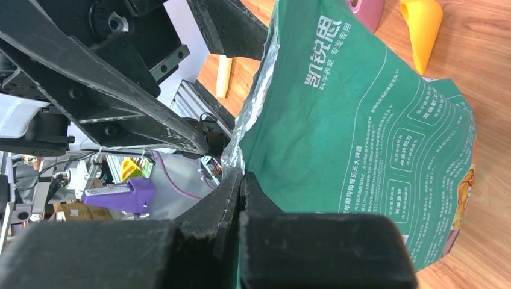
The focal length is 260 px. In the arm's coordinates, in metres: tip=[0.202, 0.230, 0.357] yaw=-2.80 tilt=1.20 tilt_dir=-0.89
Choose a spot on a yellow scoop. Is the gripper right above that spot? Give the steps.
Yellow scoop: pixel (421, 11)
Going straight down, the gripper lands at: (393, 186)
Gap right in the image ≈ 0.074 m
Gap up in the image ≈ 0.238 m
Image right, in the arm's axes = (cos(yaw), sin(yaw)) = (cos(-2.80), sin(-2.80)) = (-0.942, -0.335)
Image up, in the arm's axes = (-sin(yaw), cos(yaw)) = (0.335, -0.942)
Move = gap right × image right + gap up × image up = 0.074 × (-0.942, -0.335) + 0.238 × (0.335, -0.942) = (0.010, -0.249) m
Target = tip + move = (0.202, 0.230) + (0.010, -0.249) = (0.212, -0.019) m
Distance to move = √(0.010² + (-0.249)²) = 0.249 m
Lined up (within 0.02 m)? 0.249 ≥ 0.02, so no
